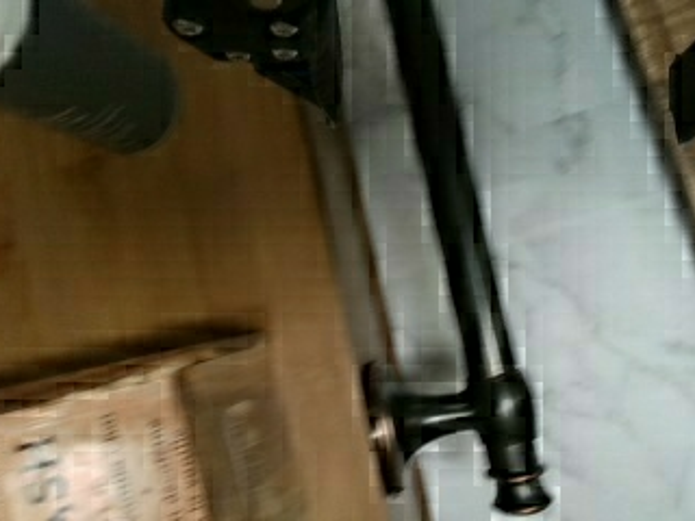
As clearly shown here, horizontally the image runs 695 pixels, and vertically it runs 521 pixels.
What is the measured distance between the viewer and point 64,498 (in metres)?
0.20

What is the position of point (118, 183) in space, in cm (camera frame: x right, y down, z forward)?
(-8.3, -2.8, 24.7)

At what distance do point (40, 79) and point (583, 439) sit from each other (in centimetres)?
29.2

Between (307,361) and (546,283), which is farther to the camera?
(546,283)

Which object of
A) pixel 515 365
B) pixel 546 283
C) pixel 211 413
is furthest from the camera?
pixel 546 283

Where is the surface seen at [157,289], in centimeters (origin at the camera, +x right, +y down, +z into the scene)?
(-6.8, 1.1, 24.4)

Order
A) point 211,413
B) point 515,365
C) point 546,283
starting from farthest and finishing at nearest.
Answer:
point 546,283 → point 515,365 → point 211,413

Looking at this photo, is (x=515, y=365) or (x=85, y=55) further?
(x=515, y=365)

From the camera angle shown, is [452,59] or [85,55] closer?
[85,55]

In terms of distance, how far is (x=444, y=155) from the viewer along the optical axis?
27.0 cm

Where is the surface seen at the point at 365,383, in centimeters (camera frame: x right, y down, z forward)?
(0.7, 4.5, 24.8)

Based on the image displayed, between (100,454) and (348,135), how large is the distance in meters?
0.22

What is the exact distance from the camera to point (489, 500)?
0.35m

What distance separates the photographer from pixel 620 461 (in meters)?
0.34

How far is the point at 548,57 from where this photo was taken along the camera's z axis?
344 millimetres

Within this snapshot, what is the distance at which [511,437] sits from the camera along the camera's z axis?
0.26m

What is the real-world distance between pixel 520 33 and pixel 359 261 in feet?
0.49

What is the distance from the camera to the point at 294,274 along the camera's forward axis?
0.770 feet

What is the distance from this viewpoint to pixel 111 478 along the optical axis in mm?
201

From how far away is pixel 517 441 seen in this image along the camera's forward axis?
263 millimetres

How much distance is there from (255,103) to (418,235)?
0.14 meters

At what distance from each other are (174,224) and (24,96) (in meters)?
0.08

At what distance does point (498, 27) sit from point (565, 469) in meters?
0.23
